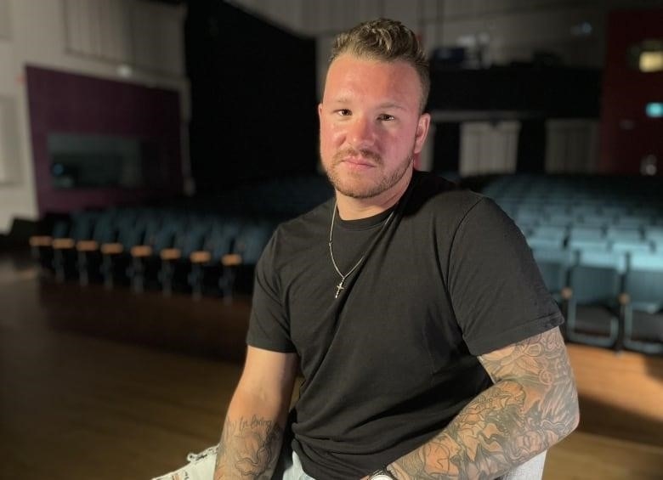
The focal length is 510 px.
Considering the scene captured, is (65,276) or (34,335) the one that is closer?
(34,335)

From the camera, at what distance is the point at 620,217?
5.24 metres

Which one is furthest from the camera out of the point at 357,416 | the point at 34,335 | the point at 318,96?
the point at 318,96

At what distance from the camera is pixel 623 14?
10.4 m

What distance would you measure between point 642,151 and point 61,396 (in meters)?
11.5

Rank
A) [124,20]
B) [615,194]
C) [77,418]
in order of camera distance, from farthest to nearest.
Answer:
1. [124,20]
2. [615,194]
3. [77,418]

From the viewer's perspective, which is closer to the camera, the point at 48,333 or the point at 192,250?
the point at 48,333

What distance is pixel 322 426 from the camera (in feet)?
3.37

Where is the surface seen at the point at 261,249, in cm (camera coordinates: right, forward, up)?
(-63, 457, -8)

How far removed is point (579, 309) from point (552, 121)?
8.90m

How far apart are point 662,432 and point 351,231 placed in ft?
6.84

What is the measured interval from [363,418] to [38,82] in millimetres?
8882

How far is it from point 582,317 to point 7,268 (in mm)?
6217

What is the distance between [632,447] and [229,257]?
334 cm

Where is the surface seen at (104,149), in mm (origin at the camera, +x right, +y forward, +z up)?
(-4113, 9242, 1651)

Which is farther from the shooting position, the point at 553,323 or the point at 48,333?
the point at 48,333

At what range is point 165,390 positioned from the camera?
8.41ft

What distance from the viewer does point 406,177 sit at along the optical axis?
99 centimetres

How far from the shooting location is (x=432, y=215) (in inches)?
36.8

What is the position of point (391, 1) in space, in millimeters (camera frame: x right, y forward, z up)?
(1477, 12547, 5887)

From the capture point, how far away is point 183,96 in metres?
10.6

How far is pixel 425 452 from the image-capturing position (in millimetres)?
848

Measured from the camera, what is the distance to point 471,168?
12.4 meters
